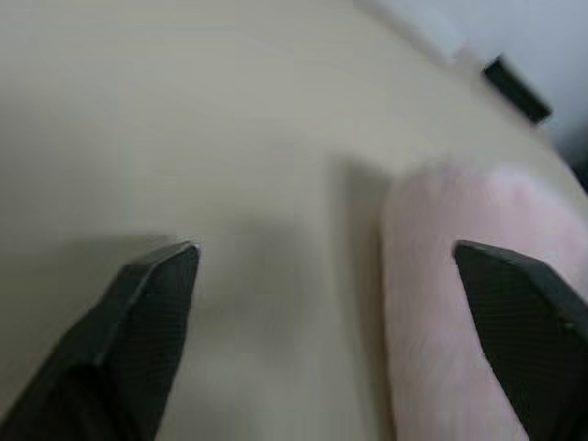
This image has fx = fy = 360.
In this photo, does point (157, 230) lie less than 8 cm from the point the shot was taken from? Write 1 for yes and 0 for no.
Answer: 0
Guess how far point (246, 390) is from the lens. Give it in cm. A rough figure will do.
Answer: 10 cm
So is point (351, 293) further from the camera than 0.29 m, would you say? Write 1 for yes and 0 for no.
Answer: 0
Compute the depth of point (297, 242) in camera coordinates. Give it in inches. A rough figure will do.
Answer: 6 in
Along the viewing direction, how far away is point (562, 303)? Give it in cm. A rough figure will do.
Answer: 6 cm
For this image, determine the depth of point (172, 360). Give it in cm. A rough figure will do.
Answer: 8 cm
